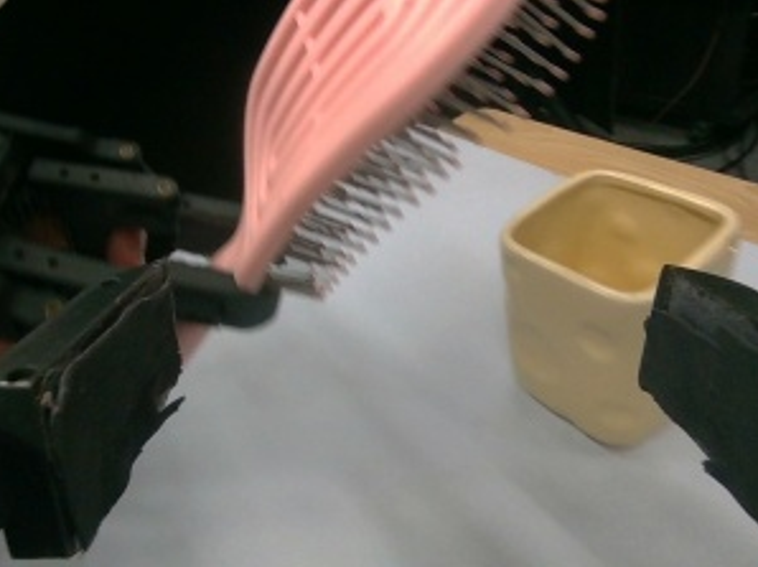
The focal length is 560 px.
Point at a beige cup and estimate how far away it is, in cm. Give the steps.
Position in the image: (614, 227)
Edges: (551, 407), (645, 182)
Apparent size = sqrt((645 - 551)^2 + (407 - 182)^2) = 244 px
Real size ≈ 12.5 cm
Depth = focal length * real size / apparent size = 560 * 12.5 / 244 = 28.7 cm
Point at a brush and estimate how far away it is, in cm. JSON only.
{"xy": [410, 39], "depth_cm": 10.7}
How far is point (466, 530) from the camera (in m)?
0.271
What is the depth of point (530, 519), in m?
0.268
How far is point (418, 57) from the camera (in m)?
0.104
